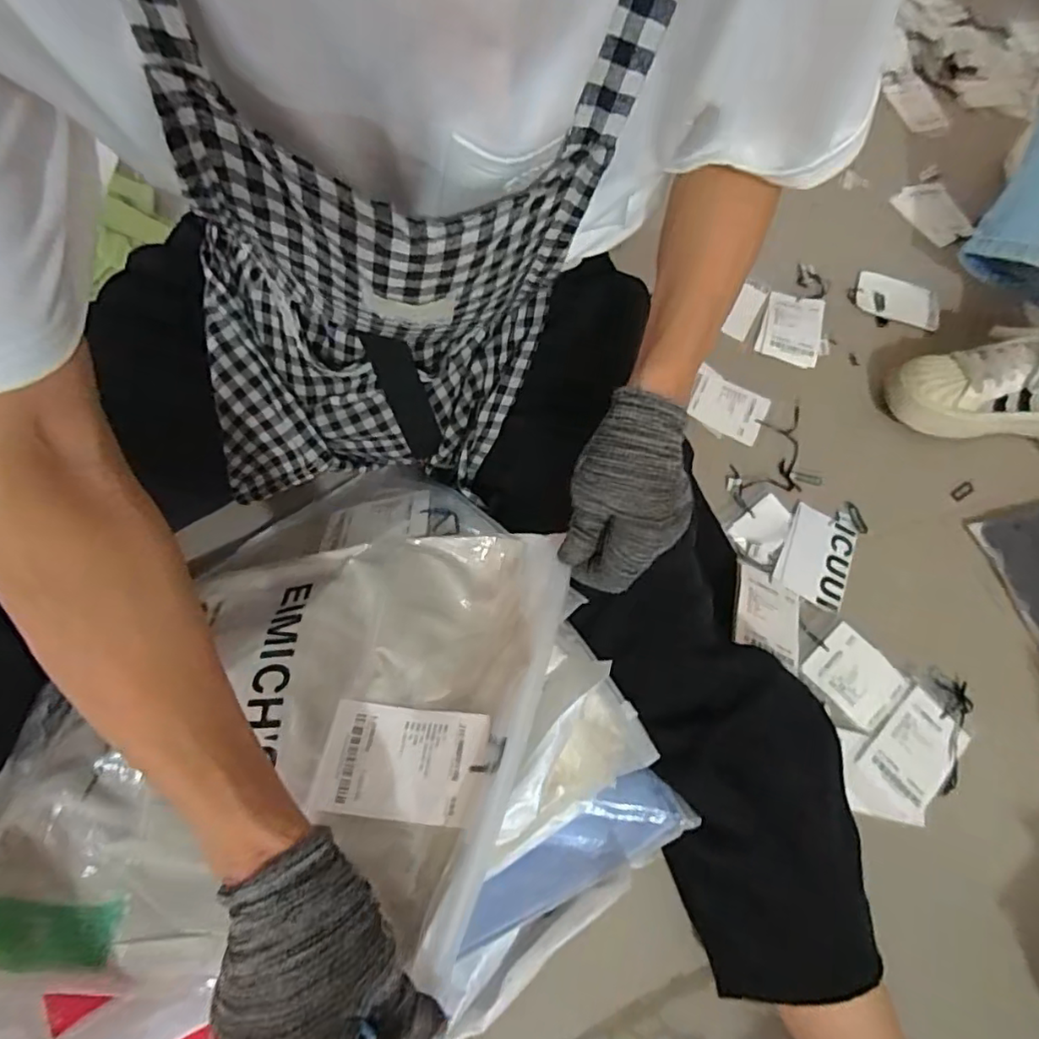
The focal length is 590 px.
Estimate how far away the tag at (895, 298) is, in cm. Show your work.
Opposite edges: (853, 288), (939, 314)
Real size ≈ 11.3 cm
Size in pixels = √((939 − 853)² + (314 − 288)²) = 90 px
Depth = focal length × real size / size in pixels = 590 × 11.3 / 90 = 74.1 cm
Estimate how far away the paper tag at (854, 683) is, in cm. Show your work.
Opposite edges: (816, 646), (889, 712)
Real size ≈ 9.1 cm
Size in pixels = √((889 − 816)² + (712 − 646)²) = 98 px
Depth = focal length × real size / size in pixels = 590 × 9.1 / 98 = 54.8 cm
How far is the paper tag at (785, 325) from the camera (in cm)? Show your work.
Opposite edges: (813, 298), (793, 366)
Real size ≈ 8.6 cm
Size in pixels = √((813 − 793)² + (366 − 298)²) = 71 px
Depth = focal length × real size / size in pixels = 590 × 8.6 / 71 = 71.5 cm
